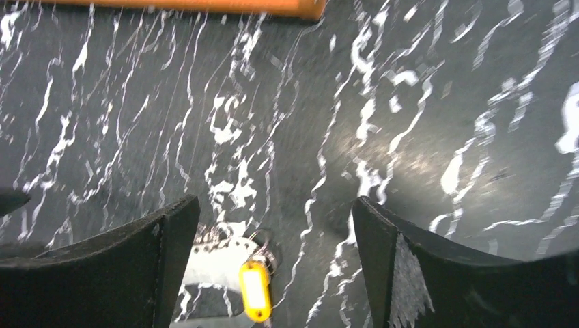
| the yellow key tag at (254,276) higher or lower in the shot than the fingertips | lower |
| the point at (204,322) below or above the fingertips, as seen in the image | below |
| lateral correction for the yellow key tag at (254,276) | left 2.1 cm |
